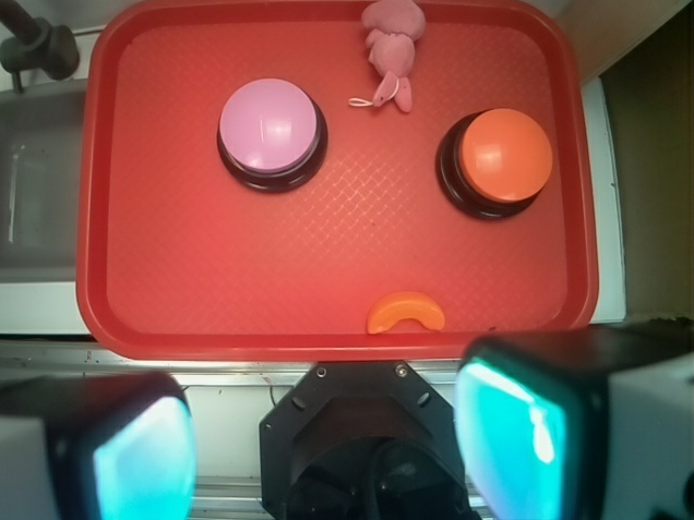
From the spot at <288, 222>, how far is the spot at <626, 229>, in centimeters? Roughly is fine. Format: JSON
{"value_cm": 29}

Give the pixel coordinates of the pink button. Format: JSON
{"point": [271, 127]}

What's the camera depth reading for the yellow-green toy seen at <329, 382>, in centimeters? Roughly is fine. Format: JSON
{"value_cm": null}

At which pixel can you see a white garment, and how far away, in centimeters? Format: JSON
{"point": null, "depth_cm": null}

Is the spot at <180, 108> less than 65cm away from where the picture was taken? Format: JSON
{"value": true}

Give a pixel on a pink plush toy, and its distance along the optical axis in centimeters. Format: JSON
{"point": [390, 47], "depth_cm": 27}

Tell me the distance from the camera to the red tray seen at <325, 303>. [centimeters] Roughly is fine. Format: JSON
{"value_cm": 28}

